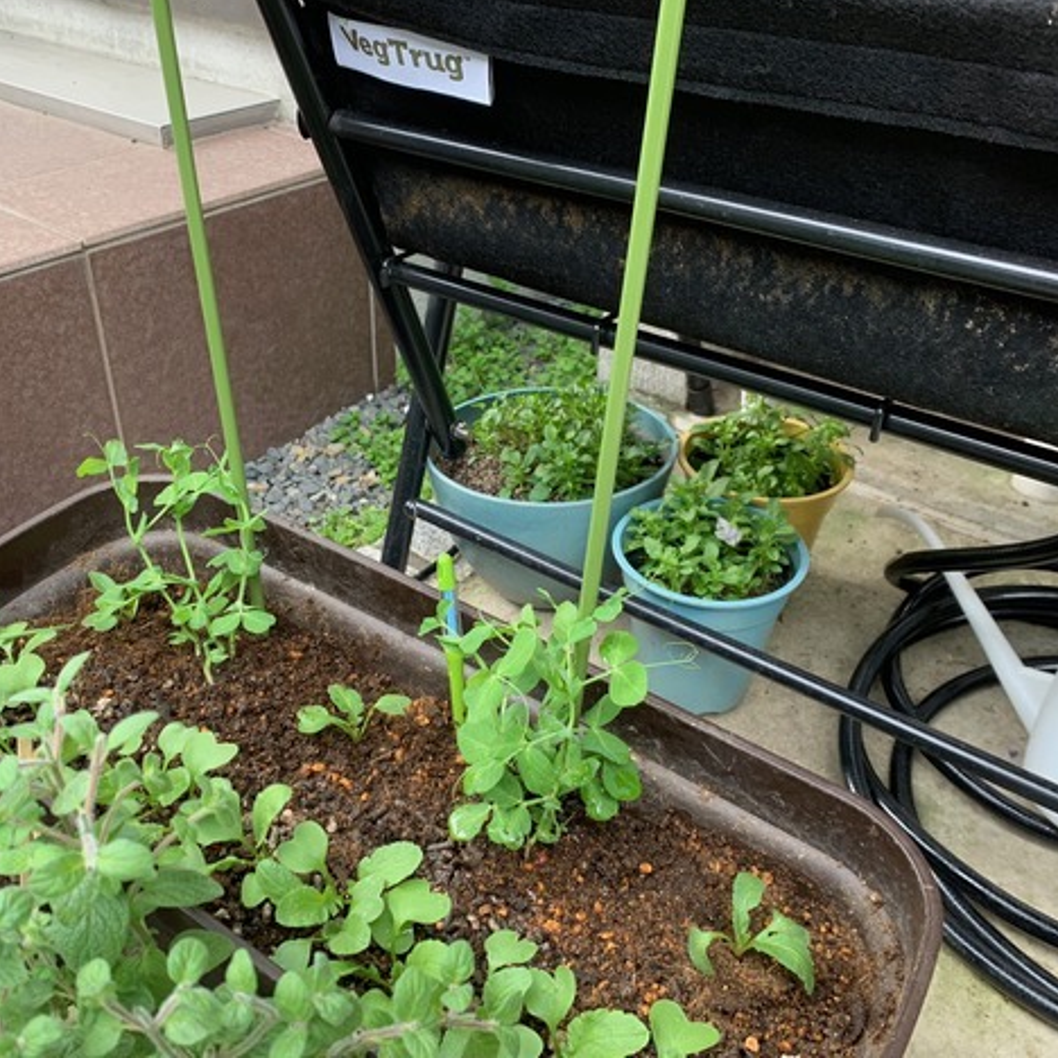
Is the width of the green foliage at (548, 738) above 0.052 m?
(A) No
(B) Yes
B
Could you tell me the width of the small potted plant at (545, 475)?
(A) 0.21 m
(B) 0.37 m
(C) 0.66 m
A
Looking at the picture, what's the actual width of the black metal leg at (417, 441)?
(A) 0.04 m
(B) 0.02 m
B
width of the teal plastic pot at (541, 516)?
(A) 0.10 m
(B) 0.22 m
B
The black metal leg at (417, 441) or the green foliage at (548, 738): which one is farther away from the camera?
(A) the green foliage
(B) the black metal leg
B
what depth is the small potted plant at (545, 475) at
(A) 0.68 m
(B) 1.35 m
B
